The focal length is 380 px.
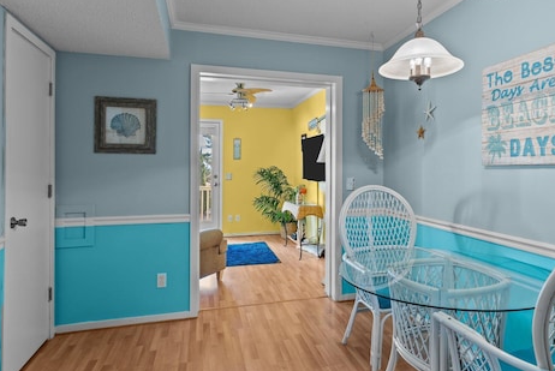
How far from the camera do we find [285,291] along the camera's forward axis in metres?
3.82

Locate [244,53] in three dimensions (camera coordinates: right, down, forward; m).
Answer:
(-0.27, -1.13, 3.25)

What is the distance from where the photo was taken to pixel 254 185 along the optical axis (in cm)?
703

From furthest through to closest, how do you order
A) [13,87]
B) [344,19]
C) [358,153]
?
[358,153] → [344,19] → [13,87]

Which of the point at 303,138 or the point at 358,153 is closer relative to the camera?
the point at 358,153

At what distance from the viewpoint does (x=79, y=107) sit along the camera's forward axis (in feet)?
9.89

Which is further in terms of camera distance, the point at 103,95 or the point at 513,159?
the point at 103,95

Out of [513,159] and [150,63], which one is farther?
[150,63]

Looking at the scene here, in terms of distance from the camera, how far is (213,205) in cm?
694

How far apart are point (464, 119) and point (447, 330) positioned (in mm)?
1597

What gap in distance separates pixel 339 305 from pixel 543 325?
257cm

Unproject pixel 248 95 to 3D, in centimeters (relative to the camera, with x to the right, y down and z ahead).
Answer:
(-35, -113, 478)

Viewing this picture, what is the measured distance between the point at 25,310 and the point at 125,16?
1.92 meters

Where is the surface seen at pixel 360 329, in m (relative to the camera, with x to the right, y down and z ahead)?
(0.64, 1.09, 2.86)

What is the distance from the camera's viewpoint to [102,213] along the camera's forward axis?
10.1 ft

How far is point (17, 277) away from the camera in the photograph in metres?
2.48

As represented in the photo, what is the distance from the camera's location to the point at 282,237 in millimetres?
6752

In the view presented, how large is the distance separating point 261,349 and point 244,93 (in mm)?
3024

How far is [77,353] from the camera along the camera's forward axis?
2.72m

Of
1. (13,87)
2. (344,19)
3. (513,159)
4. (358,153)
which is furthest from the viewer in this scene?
(358,153)

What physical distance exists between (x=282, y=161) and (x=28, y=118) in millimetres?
4801

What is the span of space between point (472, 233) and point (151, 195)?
7.88 feet

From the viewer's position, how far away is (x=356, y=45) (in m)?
3.43
